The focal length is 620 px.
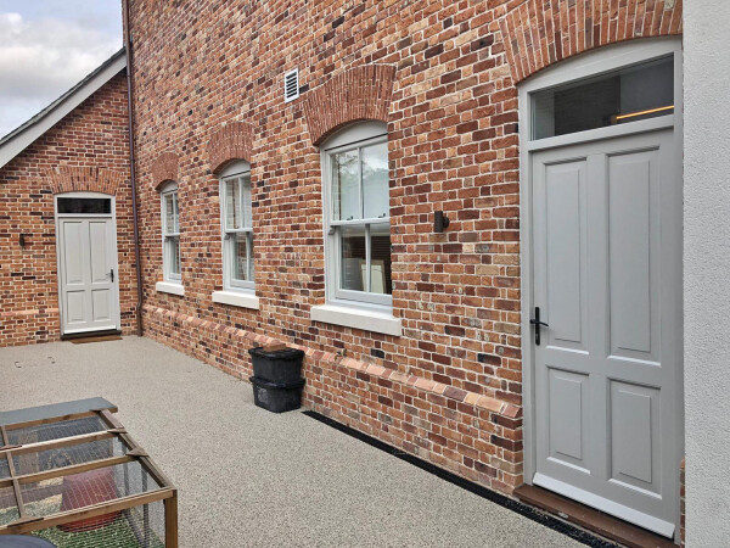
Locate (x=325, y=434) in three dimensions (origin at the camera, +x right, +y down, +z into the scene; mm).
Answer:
(-358, 1447, 5641)

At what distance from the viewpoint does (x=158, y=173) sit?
1049 cm

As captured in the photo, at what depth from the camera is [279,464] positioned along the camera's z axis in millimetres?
4918

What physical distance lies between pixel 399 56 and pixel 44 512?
4141 millimetres

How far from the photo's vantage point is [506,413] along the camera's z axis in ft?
13.9

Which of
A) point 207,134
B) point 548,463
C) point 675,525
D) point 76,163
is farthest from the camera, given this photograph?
point 76,163

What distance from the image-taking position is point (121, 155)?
1193 cm

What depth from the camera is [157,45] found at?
10.3m

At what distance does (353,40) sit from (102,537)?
4.34m

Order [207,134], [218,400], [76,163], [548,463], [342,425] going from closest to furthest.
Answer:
[548,463] < [342,425] < [218,400] < [207,134] < [76,163]

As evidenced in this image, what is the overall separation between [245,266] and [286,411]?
255cm

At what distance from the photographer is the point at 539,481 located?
13.7 feet

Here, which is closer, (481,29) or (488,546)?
(488,546)

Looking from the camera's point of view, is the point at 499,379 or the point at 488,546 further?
the point at 499,379

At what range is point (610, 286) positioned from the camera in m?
3.73

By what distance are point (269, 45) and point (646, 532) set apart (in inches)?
231

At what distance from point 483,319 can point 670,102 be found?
181cm

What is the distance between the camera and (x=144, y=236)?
38.7 feet

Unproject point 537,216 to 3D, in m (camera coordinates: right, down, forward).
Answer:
(1.14, -0.38, 4.11)

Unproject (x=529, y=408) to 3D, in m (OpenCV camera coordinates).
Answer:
(1.11, 0.90, 4.19)

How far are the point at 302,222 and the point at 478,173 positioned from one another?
2.65m

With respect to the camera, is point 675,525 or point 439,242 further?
point 439,242

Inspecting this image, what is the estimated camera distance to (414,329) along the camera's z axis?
5.07 meters
